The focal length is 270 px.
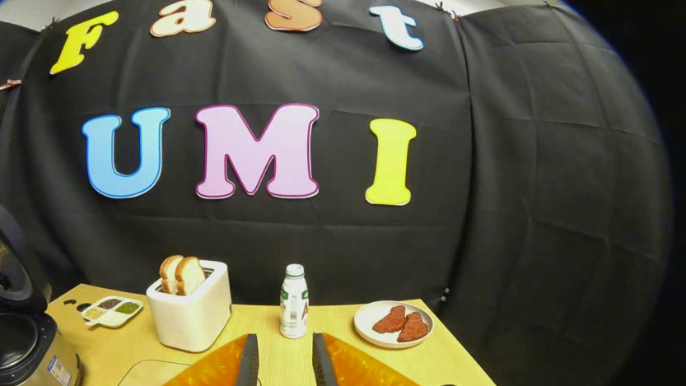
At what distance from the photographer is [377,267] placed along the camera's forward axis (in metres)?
0.86

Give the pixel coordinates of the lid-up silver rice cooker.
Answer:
(21, 360)

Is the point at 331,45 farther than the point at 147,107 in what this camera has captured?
Yes

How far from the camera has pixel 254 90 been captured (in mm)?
717

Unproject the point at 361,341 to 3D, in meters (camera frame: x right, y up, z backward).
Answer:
(0.063, -0.377, -0.513)

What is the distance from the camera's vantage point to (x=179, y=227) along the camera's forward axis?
66.1 centimetres

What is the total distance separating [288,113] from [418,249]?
0.67m

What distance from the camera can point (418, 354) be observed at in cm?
45.9

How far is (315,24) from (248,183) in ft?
2.33

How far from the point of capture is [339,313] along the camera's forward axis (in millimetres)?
643

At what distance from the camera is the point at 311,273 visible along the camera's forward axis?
79.1 cm

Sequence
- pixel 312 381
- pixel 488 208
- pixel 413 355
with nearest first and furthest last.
pixel 312 381, pixel 413 355, pixel 488 208

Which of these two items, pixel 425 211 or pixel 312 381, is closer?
pixel 312 381

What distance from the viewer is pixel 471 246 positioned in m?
0.92

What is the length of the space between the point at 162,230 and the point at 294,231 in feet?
1.33

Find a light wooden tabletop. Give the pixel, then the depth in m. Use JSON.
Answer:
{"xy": [454, 377], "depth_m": 0.367}

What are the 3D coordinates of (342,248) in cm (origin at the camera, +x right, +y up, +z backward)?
(0.1, -19.9, -81.7)

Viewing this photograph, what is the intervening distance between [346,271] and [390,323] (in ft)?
0.93

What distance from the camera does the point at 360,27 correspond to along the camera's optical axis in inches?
32.79
